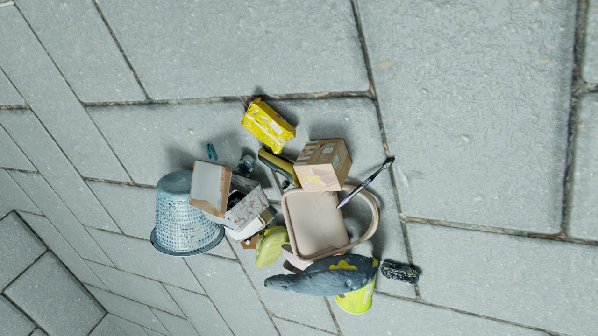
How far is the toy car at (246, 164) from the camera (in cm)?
115.0
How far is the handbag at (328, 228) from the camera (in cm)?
105.2
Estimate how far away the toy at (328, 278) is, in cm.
103.9
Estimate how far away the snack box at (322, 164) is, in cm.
96.0
